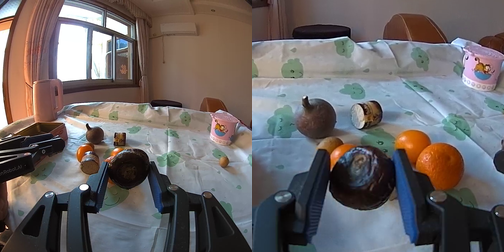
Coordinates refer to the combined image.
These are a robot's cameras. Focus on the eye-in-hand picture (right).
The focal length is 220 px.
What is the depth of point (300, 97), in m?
0.347
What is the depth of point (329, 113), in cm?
24.6
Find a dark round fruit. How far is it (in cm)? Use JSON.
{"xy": [362, 183], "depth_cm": 10.5}
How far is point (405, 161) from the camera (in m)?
0.104
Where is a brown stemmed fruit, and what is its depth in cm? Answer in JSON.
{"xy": [316, 119], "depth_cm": 23.6}
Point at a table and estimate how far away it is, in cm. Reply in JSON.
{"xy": [403, 84], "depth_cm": 42.6}
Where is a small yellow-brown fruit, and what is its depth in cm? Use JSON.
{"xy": [330, 142], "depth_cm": 21.5}
